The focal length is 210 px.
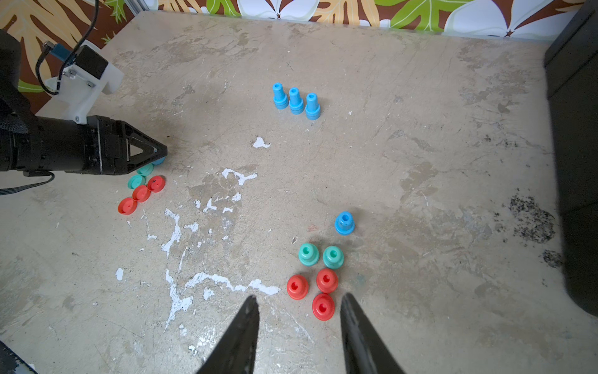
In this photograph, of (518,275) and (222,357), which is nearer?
(222,357)

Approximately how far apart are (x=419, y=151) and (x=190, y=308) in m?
0.38

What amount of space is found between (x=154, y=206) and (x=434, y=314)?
411 mm

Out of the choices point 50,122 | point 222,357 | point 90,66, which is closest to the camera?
point 222,357

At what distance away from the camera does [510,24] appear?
406 millimetres

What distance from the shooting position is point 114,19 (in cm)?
62.4

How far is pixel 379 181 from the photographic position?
12.10 inches

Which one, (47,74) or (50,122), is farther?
(47,74)

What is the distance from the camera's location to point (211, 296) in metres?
0.27

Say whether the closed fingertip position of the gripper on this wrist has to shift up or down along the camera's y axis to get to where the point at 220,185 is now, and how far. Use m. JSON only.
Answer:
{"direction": "up", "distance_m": 0.052}

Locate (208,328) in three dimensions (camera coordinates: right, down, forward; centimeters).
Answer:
(-11.0, 16.3, 25.8)

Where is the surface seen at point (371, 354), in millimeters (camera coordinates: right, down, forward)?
(22, 47, 63)

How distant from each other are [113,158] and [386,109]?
1.330 feet

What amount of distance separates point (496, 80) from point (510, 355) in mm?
375

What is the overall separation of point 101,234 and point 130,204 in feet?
0.19

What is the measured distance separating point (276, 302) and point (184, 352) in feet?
0.40

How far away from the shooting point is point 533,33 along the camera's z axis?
0.40m

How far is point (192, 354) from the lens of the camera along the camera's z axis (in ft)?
0.82

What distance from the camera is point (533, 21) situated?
0.39 meters

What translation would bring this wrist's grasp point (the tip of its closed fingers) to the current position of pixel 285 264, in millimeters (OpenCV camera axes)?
(-16, 46, 182)

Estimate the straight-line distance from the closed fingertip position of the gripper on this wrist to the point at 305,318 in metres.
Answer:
0.18

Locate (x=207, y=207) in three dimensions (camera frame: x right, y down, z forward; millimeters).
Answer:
(-140, 30, 327)

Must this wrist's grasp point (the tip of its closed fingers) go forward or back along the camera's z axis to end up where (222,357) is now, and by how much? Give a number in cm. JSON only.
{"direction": "back", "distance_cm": 3.3}

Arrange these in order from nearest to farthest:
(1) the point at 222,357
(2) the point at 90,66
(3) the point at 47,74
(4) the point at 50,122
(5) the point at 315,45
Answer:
(1) the point at 222,357 → (4) the point at 50,122 → (2) the point at 90,66 → (5) the point at 315,45 → (3) the point at 47,74

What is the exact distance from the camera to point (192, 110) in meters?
0.42

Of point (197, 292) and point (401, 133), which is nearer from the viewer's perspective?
point (197, 292)

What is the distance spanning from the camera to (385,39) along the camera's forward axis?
0.43 metres
